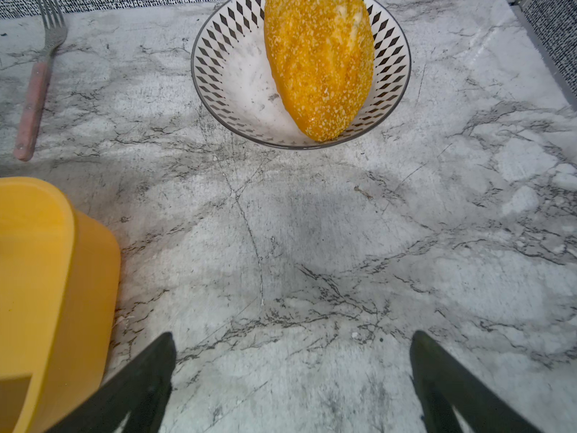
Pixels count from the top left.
Horizontally in the image, which side of the patterned bowl @ [231, 69] is the gripper on?
A: left B: right
-> B
Is the pink-handled fork @ [29, 119] past the 10 centimeters mark from the gripper's fingertips when measured in a straight line?
A: Yes B: No
-> A
Hey, if I nudge the gripper 44 centimeters forward, are the fingertips going to end up short of the patterned bowl @ [231, 69]?
A: No B: Yes
-> A
